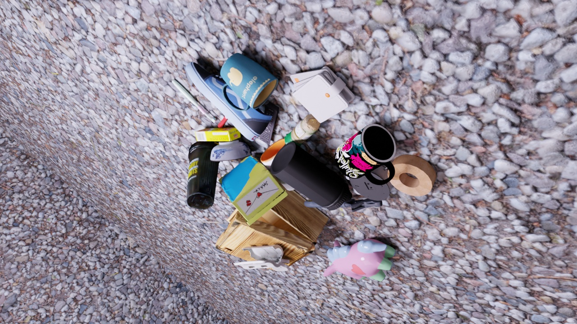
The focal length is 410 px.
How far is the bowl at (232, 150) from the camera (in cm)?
111.0
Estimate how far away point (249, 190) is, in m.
1.01
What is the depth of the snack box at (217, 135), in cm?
113.2
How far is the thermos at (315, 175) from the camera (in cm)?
96.6
